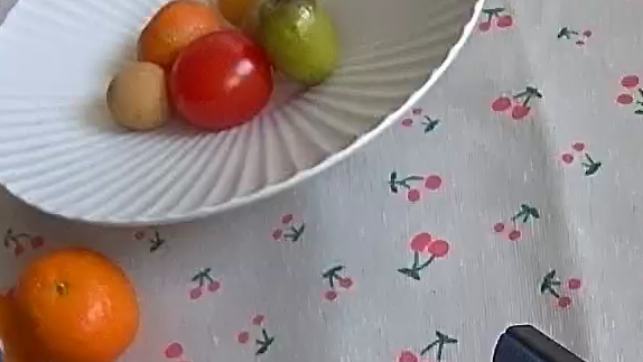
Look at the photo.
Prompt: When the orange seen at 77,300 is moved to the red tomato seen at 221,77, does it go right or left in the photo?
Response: Right

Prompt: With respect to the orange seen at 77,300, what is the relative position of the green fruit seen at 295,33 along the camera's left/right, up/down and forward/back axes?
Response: 7.0 cm to the right, 8.8 cm up, 3.9 cm forward

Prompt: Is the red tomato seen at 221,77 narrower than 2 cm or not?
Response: No

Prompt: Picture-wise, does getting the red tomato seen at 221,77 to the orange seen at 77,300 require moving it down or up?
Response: Down

